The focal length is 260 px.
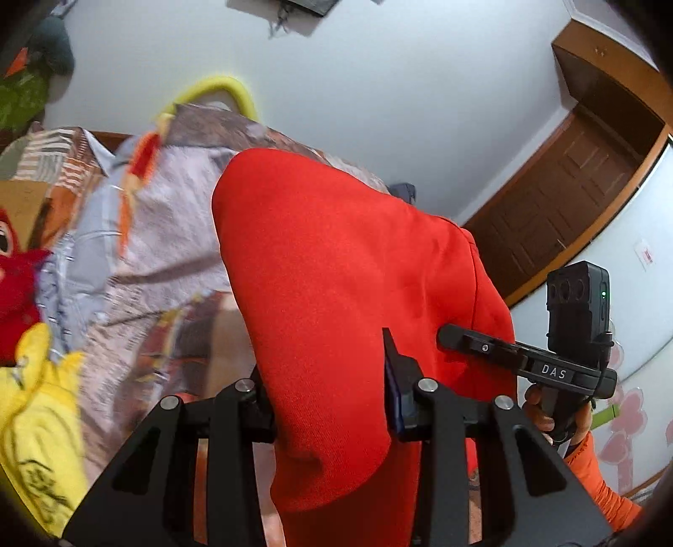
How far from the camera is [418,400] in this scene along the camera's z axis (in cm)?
8.2

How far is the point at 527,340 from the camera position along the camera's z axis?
42.08 inches

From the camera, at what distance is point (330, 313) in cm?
9.1

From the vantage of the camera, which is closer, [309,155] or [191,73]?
[309,155]

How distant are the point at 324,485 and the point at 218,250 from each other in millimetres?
336

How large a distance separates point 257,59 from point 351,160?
2.634ft

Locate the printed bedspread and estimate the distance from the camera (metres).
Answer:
[139,252], 0.262 metres

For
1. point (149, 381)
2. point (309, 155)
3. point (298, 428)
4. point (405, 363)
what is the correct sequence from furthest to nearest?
point (309, 155)
point (149, 381)
point (405, 363)
point (298, 428)

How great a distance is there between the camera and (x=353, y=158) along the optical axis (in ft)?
4.658

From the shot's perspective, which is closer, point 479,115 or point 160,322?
point 160,322

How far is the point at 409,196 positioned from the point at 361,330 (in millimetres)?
1580

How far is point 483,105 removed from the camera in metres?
1.214

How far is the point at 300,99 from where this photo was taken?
40.59 inches

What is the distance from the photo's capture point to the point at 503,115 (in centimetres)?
129.4

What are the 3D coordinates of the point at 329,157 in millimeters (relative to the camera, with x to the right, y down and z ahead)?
(-21, -301, 644)

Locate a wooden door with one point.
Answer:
(559, 202)

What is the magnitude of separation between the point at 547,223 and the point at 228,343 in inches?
82.71

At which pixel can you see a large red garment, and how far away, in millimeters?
(345, 294), 99 millimeters

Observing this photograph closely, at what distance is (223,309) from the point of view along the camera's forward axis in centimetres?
32.3

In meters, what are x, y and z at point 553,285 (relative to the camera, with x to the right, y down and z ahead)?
(0.217, 0.015, 0.193)
